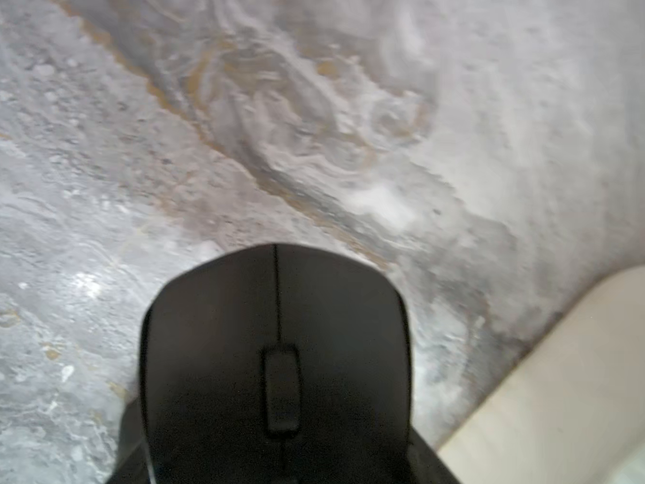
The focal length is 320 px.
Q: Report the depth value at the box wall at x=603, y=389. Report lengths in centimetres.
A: 17.6
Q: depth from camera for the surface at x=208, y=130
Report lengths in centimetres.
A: 11.9
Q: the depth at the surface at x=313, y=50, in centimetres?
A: 12.1
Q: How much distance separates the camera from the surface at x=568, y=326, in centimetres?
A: 20.8
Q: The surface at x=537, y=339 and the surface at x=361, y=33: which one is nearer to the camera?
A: surface at x=361, y=33
